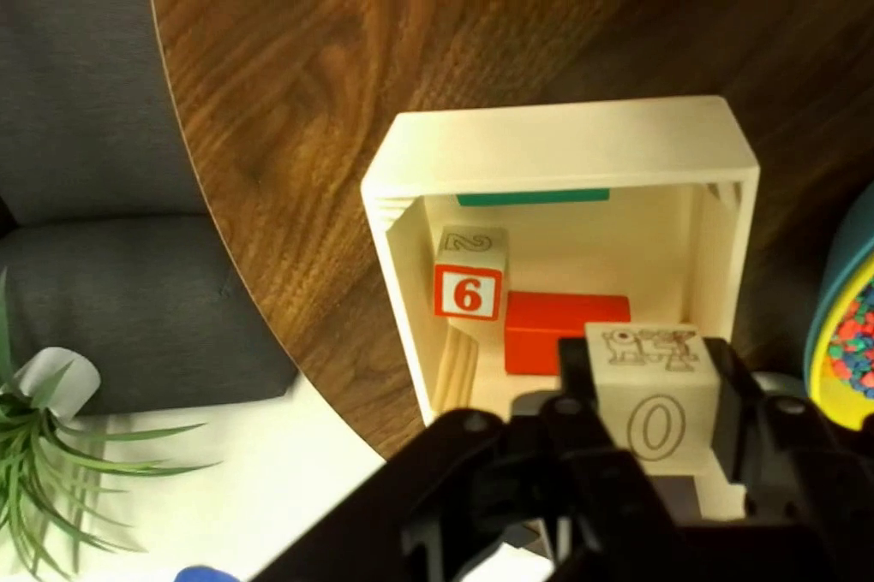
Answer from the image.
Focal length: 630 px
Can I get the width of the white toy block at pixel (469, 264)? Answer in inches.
1.2 in
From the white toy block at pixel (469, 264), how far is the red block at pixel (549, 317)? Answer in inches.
2.1 in
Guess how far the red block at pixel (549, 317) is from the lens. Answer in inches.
11.8 in
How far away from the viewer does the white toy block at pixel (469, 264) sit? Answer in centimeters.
26.8 cm
